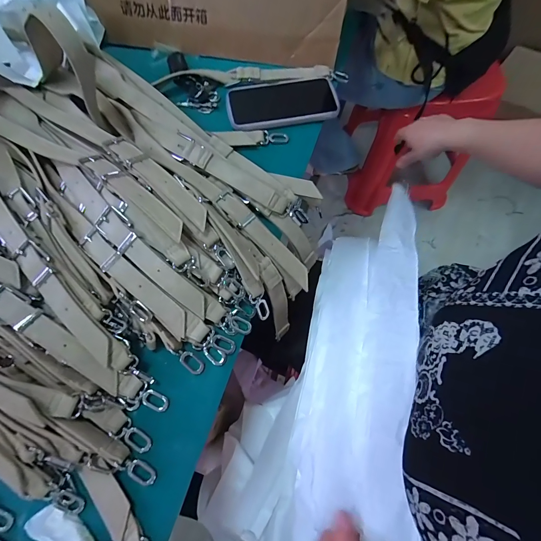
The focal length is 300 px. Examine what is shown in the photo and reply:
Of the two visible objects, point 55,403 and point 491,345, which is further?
point 55,403

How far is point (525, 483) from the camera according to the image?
0.29 metres

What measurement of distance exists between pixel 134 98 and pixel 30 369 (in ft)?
1.22

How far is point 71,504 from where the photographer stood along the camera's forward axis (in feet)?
0.99

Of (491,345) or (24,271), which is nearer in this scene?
(491,345)

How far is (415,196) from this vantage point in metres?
1.20

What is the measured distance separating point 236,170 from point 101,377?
0.29m

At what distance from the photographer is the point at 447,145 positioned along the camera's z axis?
461 mm

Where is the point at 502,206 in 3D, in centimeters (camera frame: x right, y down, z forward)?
(98.5, -27.1, 128.8)

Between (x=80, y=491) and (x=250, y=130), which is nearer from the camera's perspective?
(x=80, y=491)

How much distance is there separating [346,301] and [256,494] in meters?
0.29

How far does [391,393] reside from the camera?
0.31 m

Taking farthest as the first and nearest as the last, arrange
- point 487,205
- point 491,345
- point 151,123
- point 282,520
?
point 487,205 > point 151,123 > point 282,520 > point 491,345

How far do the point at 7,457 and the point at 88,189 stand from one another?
0.28m

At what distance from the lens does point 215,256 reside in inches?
14.08

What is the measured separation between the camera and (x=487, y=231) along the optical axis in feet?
4.25

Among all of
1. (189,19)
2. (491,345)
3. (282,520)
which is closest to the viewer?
(491,345)

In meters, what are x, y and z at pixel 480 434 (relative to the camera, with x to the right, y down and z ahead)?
(0.221, 0.173, 0.320)

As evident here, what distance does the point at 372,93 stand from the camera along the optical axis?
2.572 ft

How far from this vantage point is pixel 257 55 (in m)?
0.53

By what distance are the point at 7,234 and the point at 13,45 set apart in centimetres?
33.2

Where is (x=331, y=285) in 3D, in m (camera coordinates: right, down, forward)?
(0.087, 0.022, 0.428)

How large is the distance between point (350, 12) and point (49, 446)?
0.81 meters
